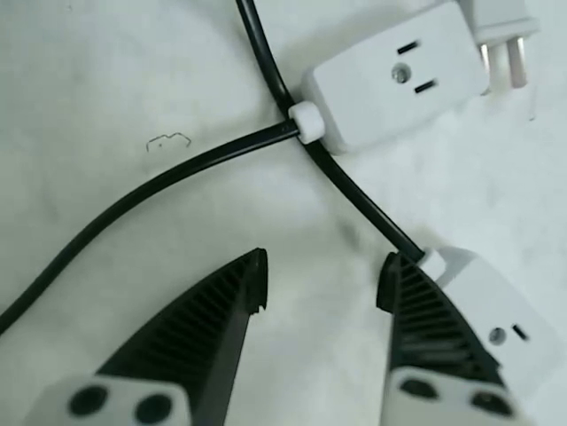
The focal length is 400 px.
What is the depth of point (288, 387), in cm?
14.0
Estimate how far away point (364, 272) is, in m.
0.140
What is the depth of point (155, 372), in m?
0.081
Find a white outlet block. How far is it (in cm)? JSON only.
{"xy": [528, 350], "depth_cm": 12.6}
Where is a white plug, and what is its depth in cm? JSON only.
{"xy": [400, 77], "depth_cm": 11.9}
